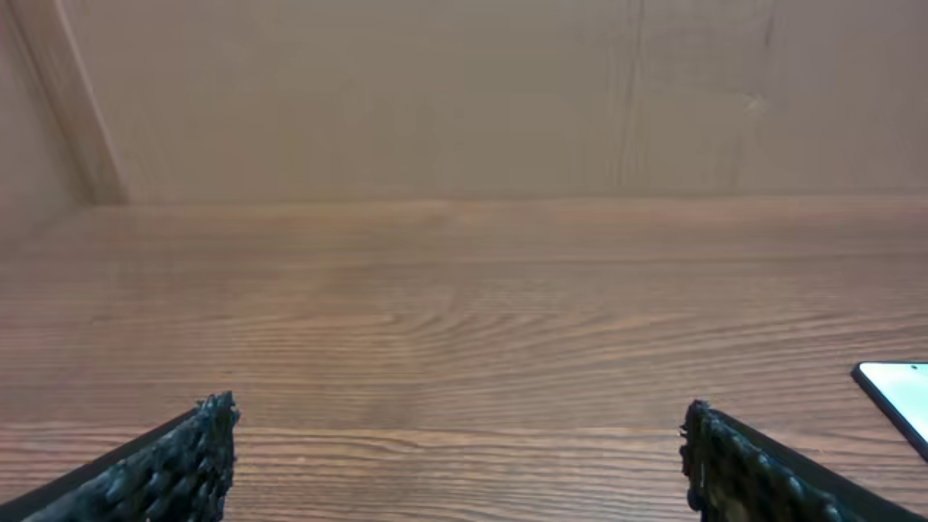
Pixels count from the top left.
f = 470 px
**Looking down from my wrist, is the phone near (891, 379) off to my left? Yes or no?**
No.

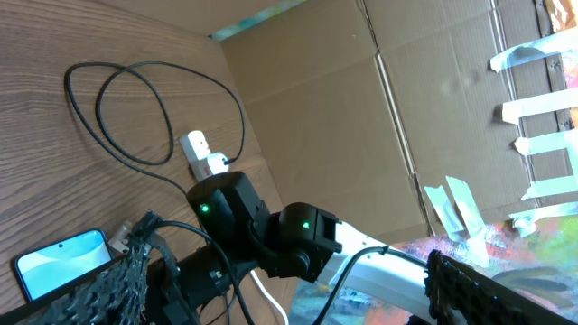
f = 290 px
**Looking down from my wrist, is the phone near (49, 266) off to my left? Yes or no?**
Yes.

